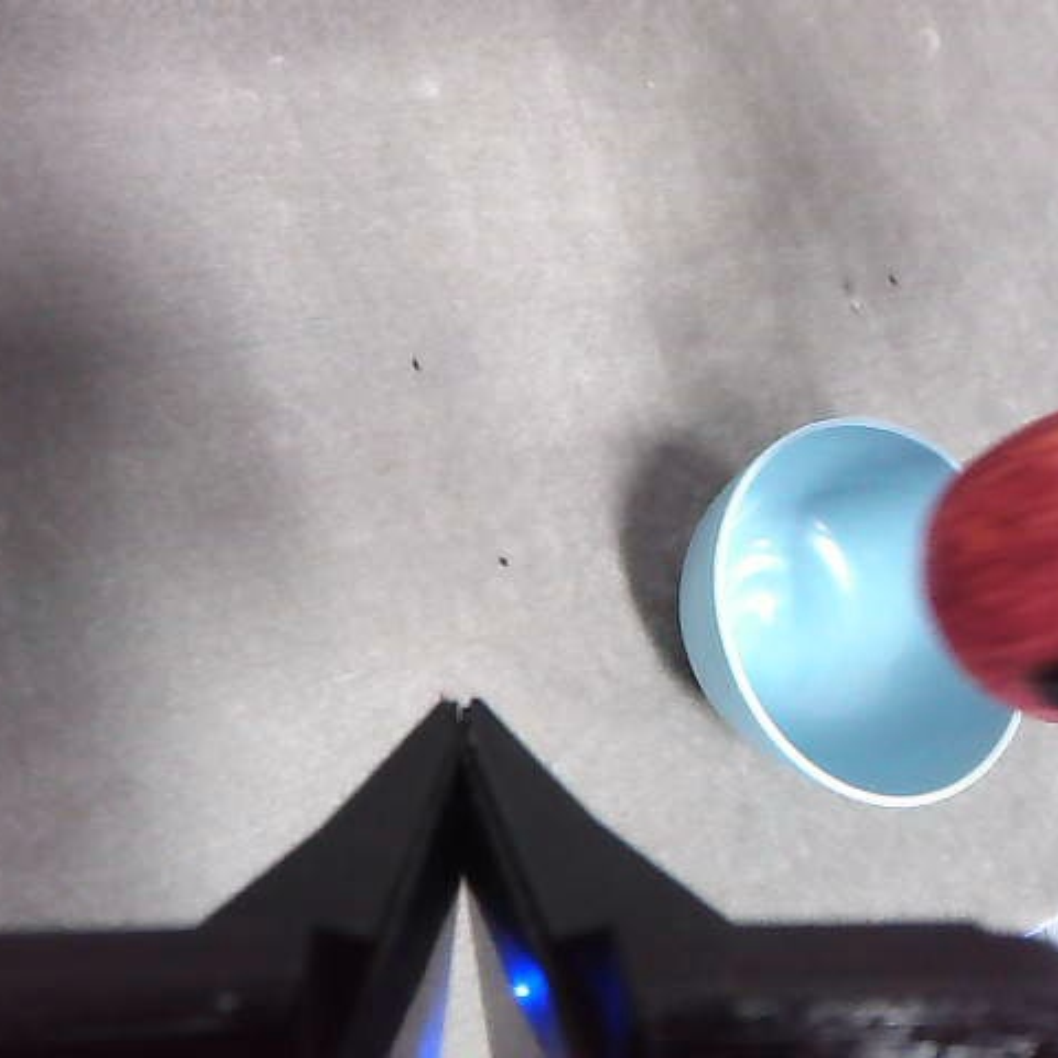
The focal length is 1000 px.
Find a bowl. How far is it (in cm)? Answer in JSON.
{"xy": [818, 620], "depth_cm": 37.0}
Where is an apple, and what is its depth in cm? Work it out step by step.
Position in the image: (1043, 558)
Edges: (1035, 422), (1035, 715)
Size in the image = 715 - 422 = 293 px
Actual size ≈ 6.6 cm
Depth = focal length · actual size / size in the image = 1000 · 6.6 / 293 = 22.5 cm
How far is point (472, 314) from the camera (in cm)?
35.1
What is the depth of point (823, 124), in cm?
42.5
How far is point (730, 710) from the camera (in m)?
0.309
